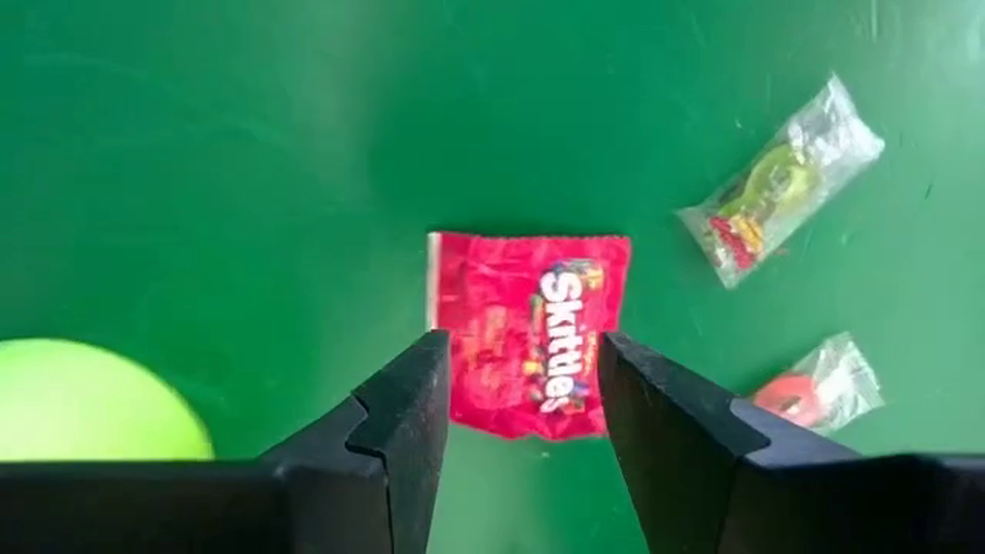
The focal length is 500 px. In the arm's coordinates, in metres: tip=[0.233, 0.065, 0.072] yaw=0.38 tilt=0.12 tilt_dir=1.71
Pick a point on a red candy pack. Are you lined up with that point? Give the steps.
Red candy pack: pixel (525, 293)
Going straight down, the gripper lands at: (514, 275)
Gap right in the picture: about 0.005 m
Gap up in the picture: about -0.007 m
Picture right, in the arm's axes = (cos(yaw), sin(yaw)) = (cos(0.38), sin(0.38)) = (0.929, 0.371)
Picture up, in the arm's axes = (-sin(yaw), cos(yaw)) = (-0.371, 0.929)
Move = gap right * picture right + gap up * picture up = 0.005 * (0.929, 0.371) + (-0.007) * (-0.371, 0.929) = (0.007, -0.005) m
Target = tip + move = (0.233, 0.065) + (0.007, -0.005) = (0.240, 0.060) m
Length of the move = sqrt(0.007^2 + (-0.005)^2) = 0.009 m
Lined up (within 0.02 m)? 0.009 < 0.02, so yes
